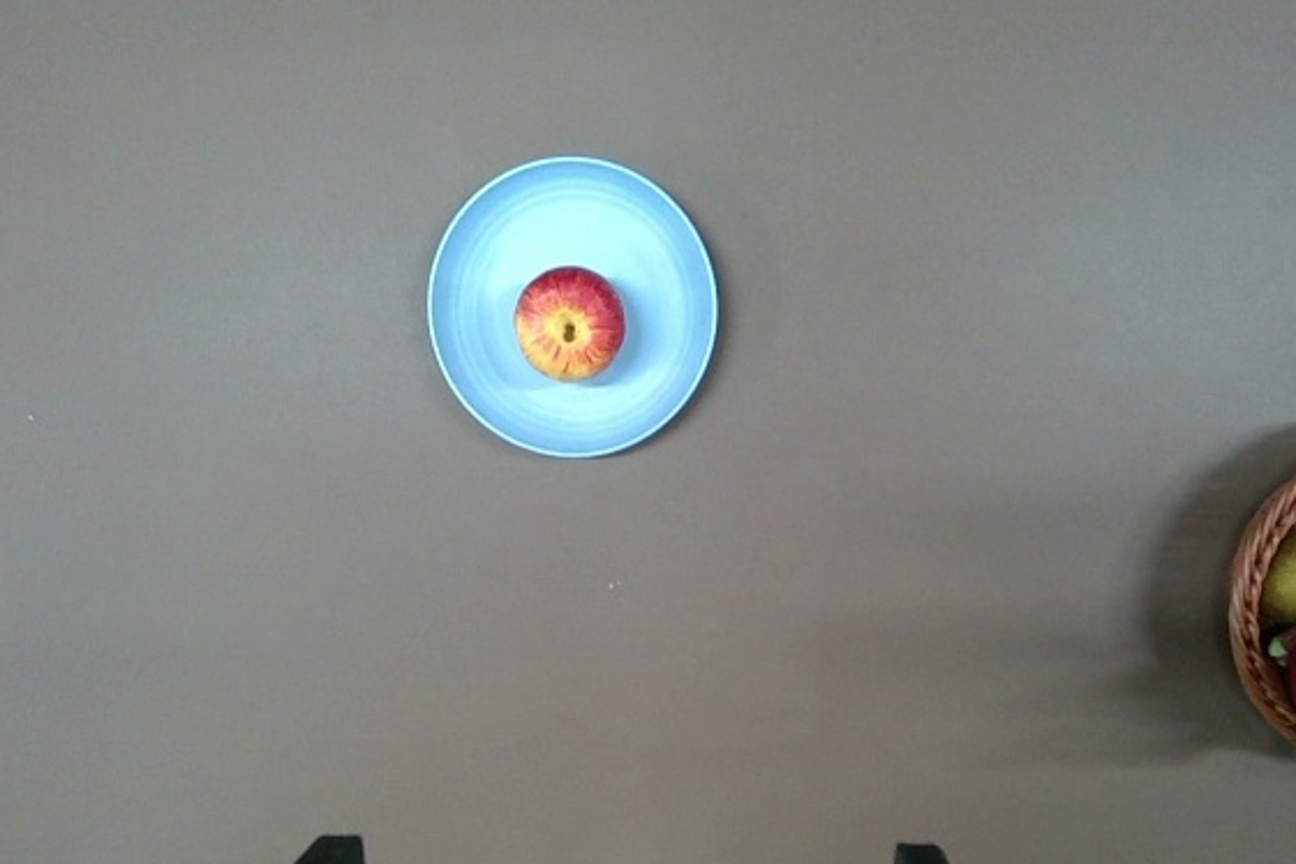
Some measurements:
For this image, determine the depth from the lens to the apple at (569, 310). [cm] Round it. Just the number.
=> 57
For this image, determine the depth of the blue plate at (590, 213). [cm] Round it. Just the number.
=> 61
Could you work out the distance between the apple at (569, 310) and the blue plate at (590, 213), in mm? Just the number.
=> 87
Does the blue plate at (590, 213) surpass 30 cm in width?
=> no
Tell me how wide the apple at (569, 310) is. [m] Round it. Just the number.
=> 0.07
